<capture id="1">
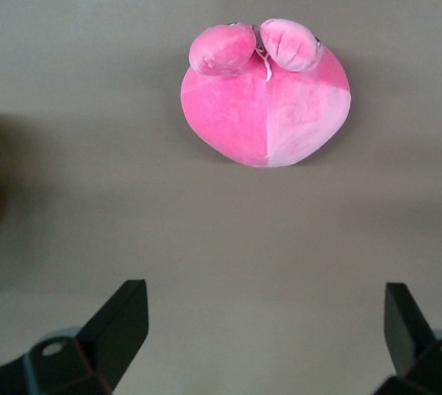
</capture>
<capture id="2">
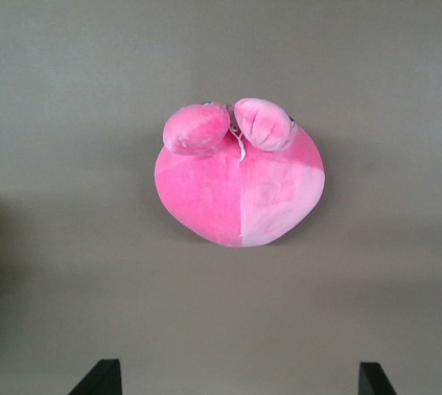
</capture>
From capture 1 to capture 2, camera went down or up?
up
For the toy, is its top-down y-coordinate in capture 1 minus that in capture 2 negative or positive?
negative
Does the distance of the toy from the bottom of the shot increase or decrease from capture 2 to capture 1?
increase
